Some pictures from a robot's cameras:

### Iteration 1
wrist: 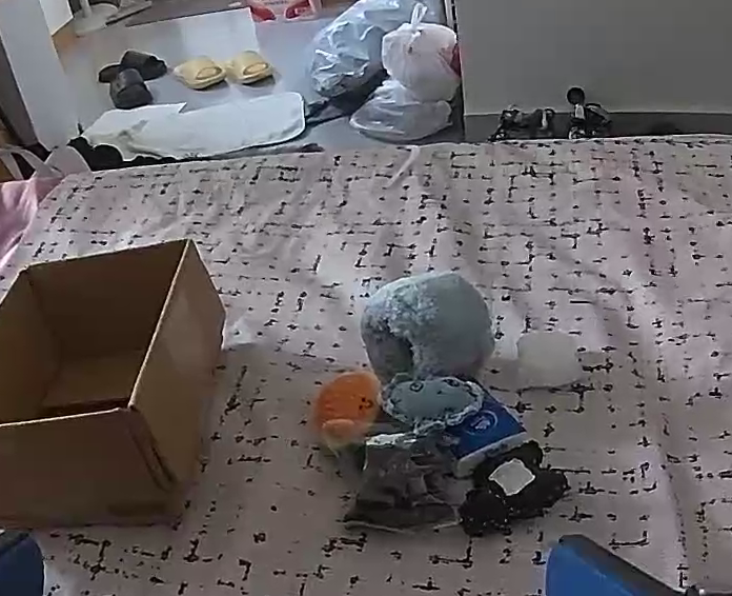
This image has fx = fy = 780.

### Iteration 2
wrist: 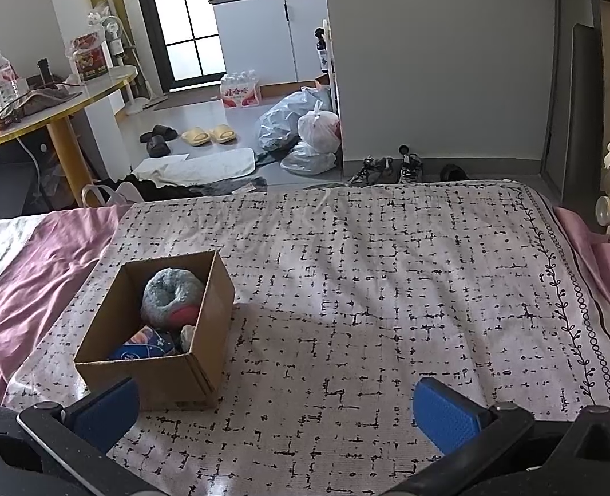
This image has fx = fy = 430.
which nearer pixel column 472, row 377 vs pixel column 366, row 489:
Pixel column 366, row 489
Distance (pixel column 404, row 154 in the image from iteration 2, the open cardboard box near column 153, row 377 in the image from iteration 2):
1483 mm
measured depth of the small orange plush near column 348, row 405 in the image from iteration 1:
490 mm
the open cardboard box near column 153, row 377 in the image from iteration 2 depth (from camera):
411 mm
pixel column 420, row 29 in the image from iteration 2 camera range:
1404 mm
